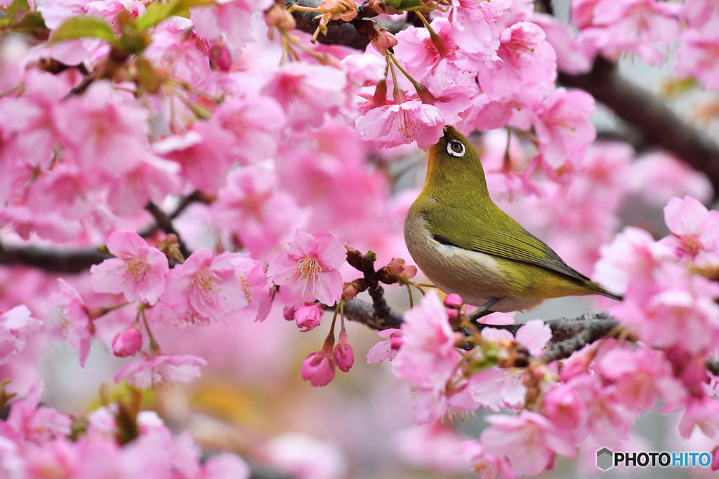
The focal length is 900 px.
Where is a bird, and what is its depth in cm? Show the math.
Pixel: (482, 240)
Edge pixels: (425, 180), (542, 301)
Apparent size = √((542 - 425)² + (301 - 180)²) = 168 px
Real size ≈ 7.2 cm
Distance = focal length · real size / apparent size = 900 · 7.2 / 168 = 38.6 cm
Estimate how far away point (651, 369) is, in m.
0.282
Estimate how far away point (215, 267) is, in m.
0.355
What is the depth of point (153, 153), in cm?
30.5
